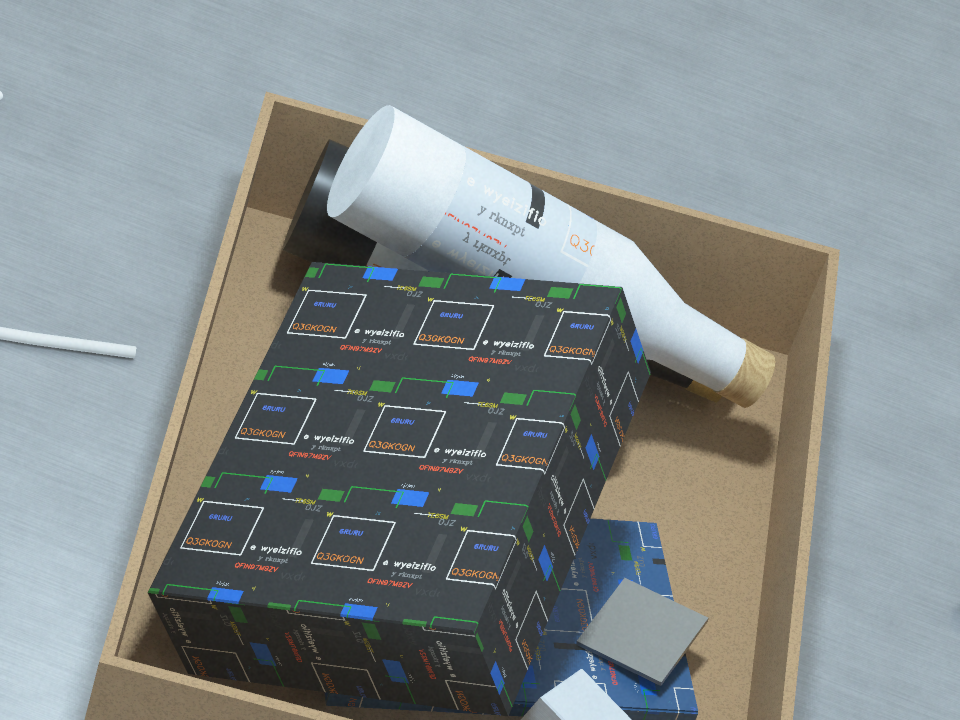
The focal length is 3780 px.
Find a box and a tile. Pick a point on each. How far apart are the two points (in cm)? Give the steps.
Box: at (404, 486), depth ≈ 166.2 cm
Tile: at (642, 631), depth ≈ 176.0 cm
Offset in the image plane ≈ 13.0 cm
Depth offset = 176.0 − 166.2 = 9.8 cm
Straight-line distance = √(offset in the image plane² + depth offset²) = √(13.0² + 9.8²) = 16.3 cm
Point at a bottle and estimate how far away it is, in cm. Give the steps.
Position in the image: (523, 239)
Edge pixels: (346, 153), (766, 387)
Size in the image = √((766 − 346)² + (387 − 153)²) = 481 px
Physical size ≈ 23.6 cm
Depth = focal length × physical size ÷ size in the image = 3780 × 23.6 ÷ 481 = 185.5 cm
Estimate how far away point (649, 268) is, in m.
1.82
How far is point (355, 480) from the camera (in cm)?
167.2
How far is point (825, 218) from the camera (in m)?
2.05
